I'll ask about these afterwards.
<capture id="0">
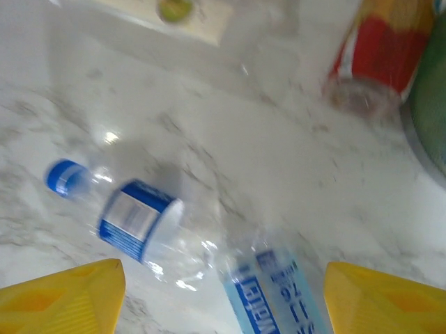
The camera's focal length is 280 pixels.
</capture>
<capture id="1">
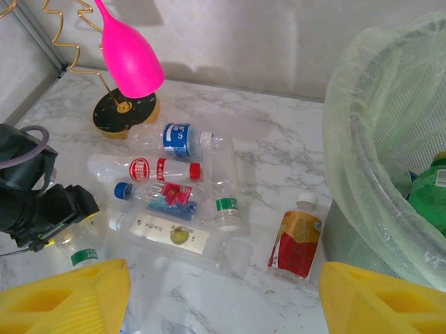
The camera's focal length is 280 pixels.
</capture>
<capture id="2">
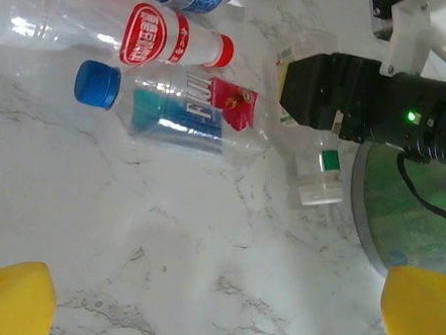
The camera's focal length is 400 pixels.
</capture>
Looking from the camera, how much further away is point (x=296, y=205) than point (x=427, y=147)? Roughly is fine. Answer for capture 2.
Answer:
Estimated 0.14 meters.
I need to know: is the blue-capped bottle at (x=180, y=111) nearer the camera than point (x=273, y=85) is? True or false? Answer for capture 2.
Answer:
True
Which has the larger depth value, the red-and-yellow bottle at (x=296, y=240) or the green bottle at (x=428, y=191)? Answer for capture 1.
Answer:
The red-and-yellow bottle lies farther out.
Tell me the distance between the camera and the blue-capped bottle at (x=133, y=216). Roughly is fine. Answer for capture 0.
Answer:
Looks like 0.20 meters.
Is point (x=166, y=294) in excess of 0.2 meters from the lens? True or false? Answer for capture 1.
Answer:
True
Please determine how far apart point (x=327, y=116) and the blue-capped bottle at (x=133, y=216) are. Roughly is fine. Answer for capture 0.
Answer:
I get 0.19 meters.
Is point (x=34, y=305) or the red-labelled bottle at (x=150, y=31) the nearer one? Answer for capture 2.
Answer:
Point (x=34, y=305), I think.
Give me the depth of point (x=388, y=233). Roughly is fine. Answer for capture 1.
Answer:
I'd estimate 0.16 meters.
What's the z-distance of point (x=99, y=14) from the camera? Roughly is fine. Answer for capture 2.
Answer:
Estimated at 0.25 meters.
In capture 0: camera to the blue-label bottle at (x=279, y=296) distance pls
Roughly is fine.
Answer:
Looks like 0.18 meters.
